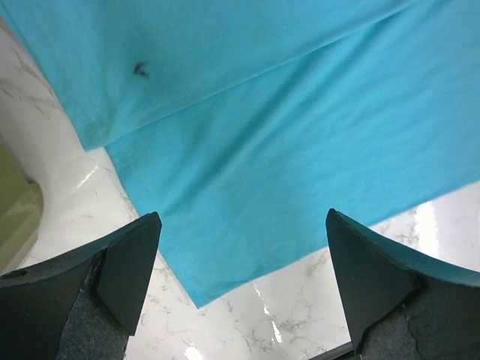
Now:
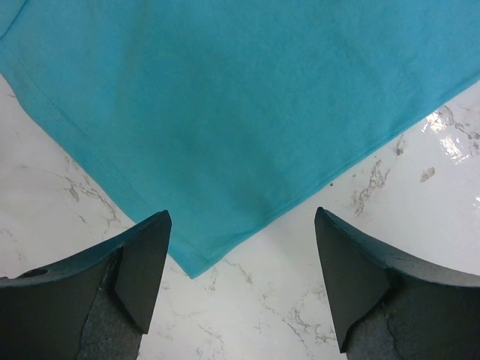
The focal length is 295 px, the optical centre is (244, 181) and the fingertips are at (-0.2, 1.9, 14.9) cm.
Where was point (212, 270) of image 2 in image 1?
[210, 303]
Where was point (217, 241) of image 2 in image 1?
[220, 284]
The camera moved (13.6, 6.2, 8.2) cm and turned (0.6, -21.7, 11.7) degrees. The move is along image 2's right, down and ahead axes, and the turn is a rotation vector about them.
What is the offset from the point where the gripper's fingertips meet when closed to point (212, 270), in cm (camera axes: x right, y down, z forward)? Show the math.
Match in image 1: (210, 303)
Lens distortion: small
Without the rotation = (210, 303) rotated by (-0.6, 21.7, -11.7) degrees = (351, 305)
Parallax in x = 351 − 212 = 139 px
Pixels from centre = 351 − 244 = 107 px
Depth = (focal length × move right − pixels from centre × move ahead) / parallax = (295 × 13.6 − 107 × 8.2) / 139 = (4012 − 877.4) / 139 = 3134.6 / 139 = 22.6 cm
Right of the camera = (x − centre x) × depth / focal length = (212 − 244) × 22.6 / 295 = -2.5 cm
Down from the camera = (y − centre y) × depth / focal length = (270 − 181) × 22.6 / 295 = 6.8 cm
From the fingertips = (right, down, depth) − fingertips = (-2.5, 6.8, 22.6) − (-0.2, 1.9, 14.9) = (-2.3, 4.9, 7.7) cm
Between the fingers? no
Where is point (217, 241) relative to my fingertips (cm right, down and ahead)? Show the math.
Match in image 1: (220, 284)
Lens distortion: small
Without the rotation = (220, 284) rotated by (-0.6, 21.7, -11.7) degrees = (358, 284)
Parallax in x = 358 − 217 = 141 px
Pixels from centre = 358 − 244 = 114 px
Depth = (focal length × move right − pixels from centre × move ahead) / parallax = (295 × 13.6 − 114 × 8.2) / 141 = (4012 − 934.8) / 141 = 3077.2 / 141 = 21.8 cm
Right of the camera = (x − centre x) × depth / focal length = (217 − 244) × 21.8 / 295 = -2.0 cm
Down from the camera = (y − centre y) × depth / focal length = (241 − 181) × 21.8 / 295 = 4.4 cm
From the fingertips = (right, down, depth) − fingertips = (-2.0, 4.4, 21.8) − (-0.2, 1.9, 14.9) = (-1.8, 2.5, 6.9) cm
Between the fingers? no
